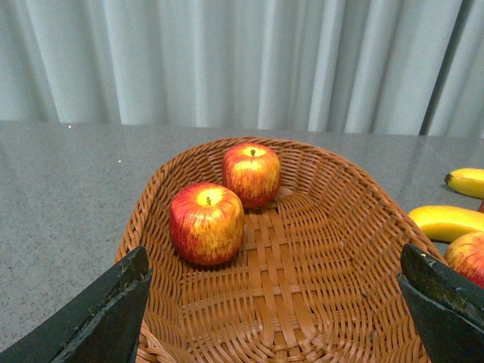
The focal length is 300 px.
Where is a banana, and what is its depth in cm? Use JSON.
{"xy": [466, 181], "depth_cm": 42.0}
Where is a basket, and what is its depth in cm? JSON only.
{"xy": [308, 291], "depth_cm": 26.1}
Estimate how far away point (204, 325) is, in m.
0.23
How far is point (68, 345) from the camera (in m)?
0.06
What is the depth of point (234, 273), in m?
0.28
